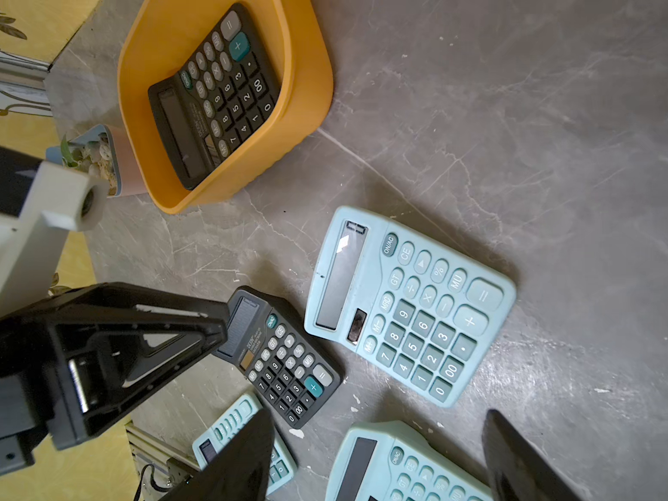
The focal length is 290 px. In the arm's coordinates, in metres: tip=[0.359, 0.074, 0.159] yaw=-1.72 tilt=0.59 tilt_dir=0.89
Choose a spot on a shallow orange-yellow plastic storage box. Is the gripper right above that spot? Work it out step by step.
Shallow orange-yellow plastic storage box: pixel (307, 99)
Where the gripper would land: (469, 302)
Error right in the picture ≈ -0.124 m
Error up in the picture ≈ 0.141 m
Picture right, in the arm's axes = (cos(yaw), sin(yaw)) = (cos(-1.72), sin(-1.72)) = (-0.149, -0.989)
Picture up, in the arm's axes = (-sin(yaw), cos(yaw)) = (0.989, -0.149)
Move = error right × picture right + error up × picture up = -0.124 × (-0.149, -0.989) + 0.141 × (0.989, -0.149) = (0.158, 0.102) m
Goal = tip + move = (0.359, 0.074) + (0.158, 0.102) = (0.517, 0.176) m
Distance to move = √(0.158² + 0.102²) = 0.188 m
Lined up (within 0.02 m)? 0.188 ≥ 0.02, so no
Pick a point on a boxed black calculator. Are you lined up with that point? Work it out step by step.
Boxed black calculator: pixel (216, 94)
Where the gripper would land: (469, 302)
Error right in the picture ≈ -0.267 m
Error up in the picture ≈ 0.171 m
Picture right, in the arm's axes = (cos(yaw), sin(yaw)) = (cos(-1.72), sin(-1.72)) = (-0.149, -0.989)
Picture up, in the arm's axes = (-sin(yaw), cos(yaw)) = (0.989, -0.149)
Move = error right × picture right + error up × picture up = -0.267 × (-0.149, -0.989) + 0.171 × (0.989, -0.149) = (0.209, 0.239) m
Goal = tip + move = (0.359, 0.074) + (0.209, 0.239) = (0.568, 0.313) m
Distance to move = √(0.209² + 0.239²) = 0.317 m
Lined up (within 0.02 m)? 0.317 ≥ 0.02, so no
